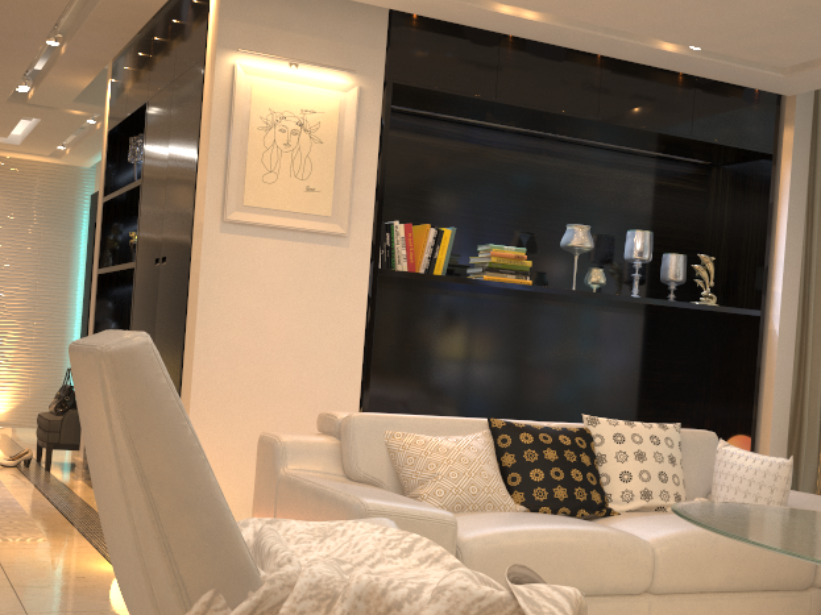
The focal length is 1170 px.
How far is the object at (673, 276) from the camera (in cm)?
696.2
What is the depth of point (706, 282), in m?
6.70
